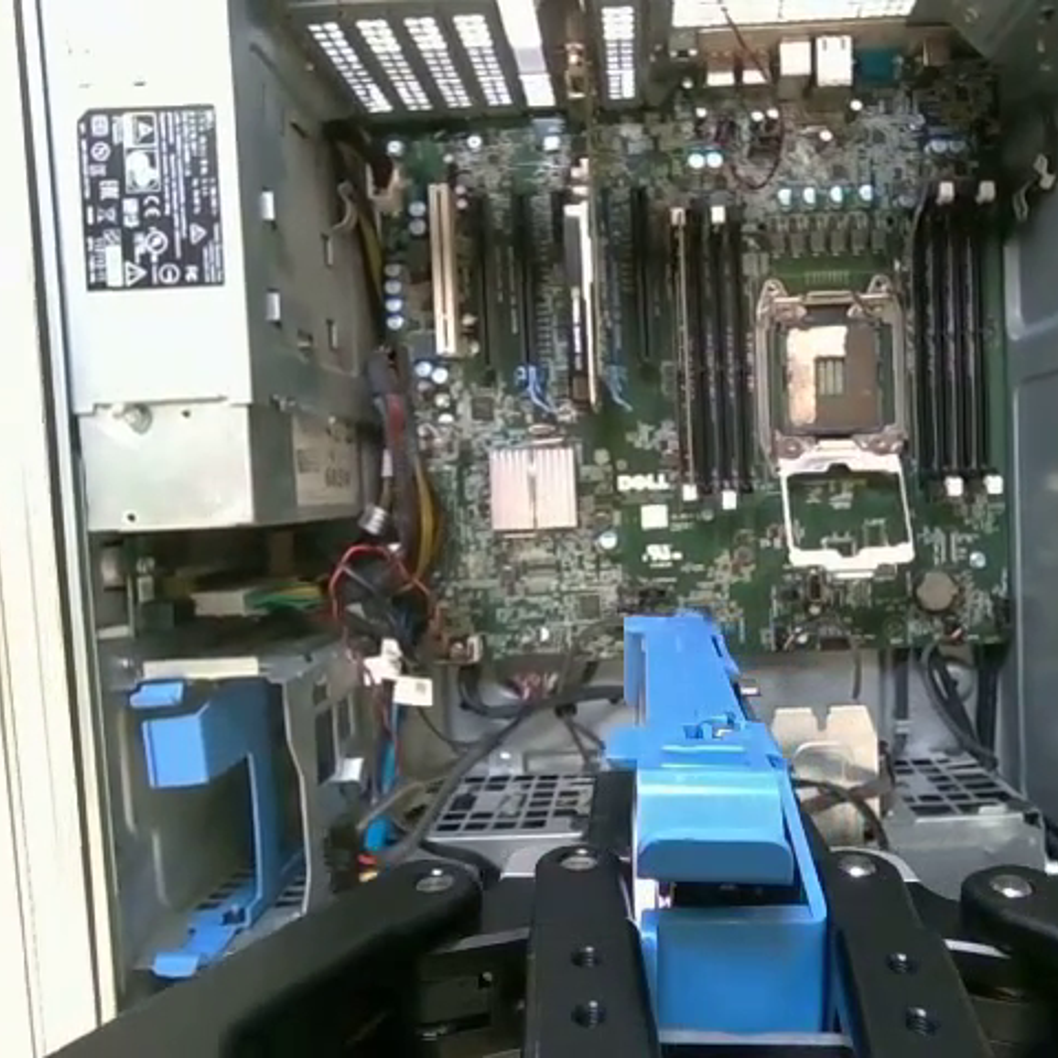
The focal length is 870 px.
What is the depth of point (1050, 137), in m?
0.393
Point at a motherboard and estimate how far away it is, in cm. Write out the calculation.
Location: (695, 329)
Endpoints: (414, 376), (1002, 351)
Size in the image = sqrt((1002 - 414)**2 + (376 - 351)**2) = 589 px
Real size ~ 30.7 cm
Distance from the camera = focal length * real size / size in the image = 870 * 30.7 / 589 = 45.3 cm
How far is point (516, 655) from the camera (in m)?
0.462
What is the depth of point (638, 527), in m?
0.457
